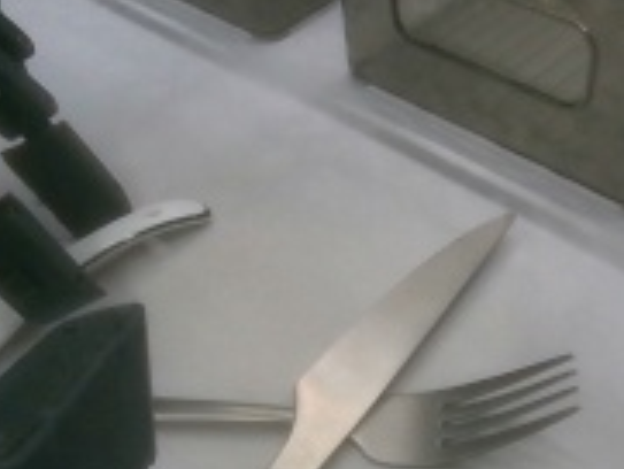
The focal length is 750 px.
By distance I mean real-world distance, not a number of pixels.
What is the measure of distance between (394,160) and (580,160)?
0.069 m

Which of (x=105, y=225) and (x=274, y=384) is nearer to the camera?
(x=274, y=384)

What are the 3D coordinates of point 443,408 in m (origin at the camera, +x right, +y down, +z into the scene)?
(0.037, 0.049, 0.207)

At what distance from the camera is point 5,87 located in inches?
9.75

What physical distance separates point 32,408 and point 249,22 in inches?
12.07

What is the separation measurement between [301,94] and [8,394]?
0.857 feet

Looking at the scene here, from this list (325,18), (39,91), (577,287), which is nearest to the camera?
(577,287)

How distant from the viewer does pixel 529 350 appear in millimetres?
220

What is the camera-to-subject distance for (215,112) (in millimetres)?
326

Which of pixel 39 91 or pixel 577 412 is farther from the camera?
pixel 39 91

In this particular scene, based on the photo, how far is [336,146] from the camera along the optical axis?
0.986 feet

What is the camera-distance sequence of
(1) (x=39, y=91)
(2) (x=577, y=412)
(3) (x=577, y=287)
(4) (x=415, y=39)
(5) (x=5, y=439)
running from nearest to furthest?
(5) (x=5, y=439)
(2) (x=577, y=412)
(3) (x=577, y=287)
(1) (x=39, y=91)
(4) (x=415, y=39)

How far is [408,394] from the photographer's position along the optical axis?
212 millimetres

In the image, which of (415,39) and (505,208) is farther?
(415,39)

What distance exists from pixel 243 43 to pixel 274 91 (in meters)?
0.044

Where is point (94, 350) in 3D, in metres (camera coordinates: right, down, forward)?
(-0.025, 0.013, 0.087)

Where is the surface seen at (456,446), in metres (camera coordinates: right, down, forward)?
(0.039, 0.057, 0.198)

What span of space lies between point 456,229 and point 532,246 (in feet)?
0.088

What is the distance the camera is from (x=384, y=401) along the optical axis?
0.693ft

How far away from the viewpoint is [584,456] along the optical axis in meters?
0.193

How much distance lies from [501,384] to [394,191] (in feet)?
0.306

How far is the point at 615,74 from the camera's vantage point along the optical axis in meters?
0.227

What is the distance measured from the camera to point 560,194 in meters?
0.265
